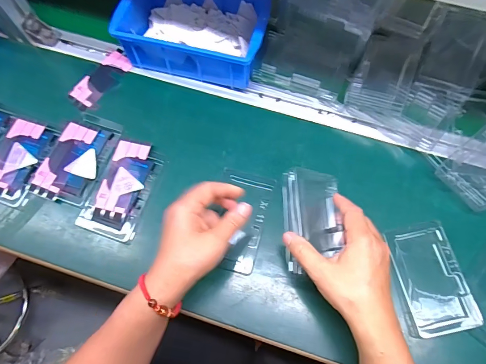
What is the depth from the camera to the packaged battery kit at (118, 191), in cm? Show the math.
Edge pixels: (139, 142), (102, 236)
Physical span across the view ≈ 13.2 cm
Apparent span = √((139 - 102)² + (236 - 142)²) = 101 px
Focal length ≈ 330 px
Distance from the camera = focal length · physical span / apparent span = 330 · 13.2 / 101 = 43.1 cm
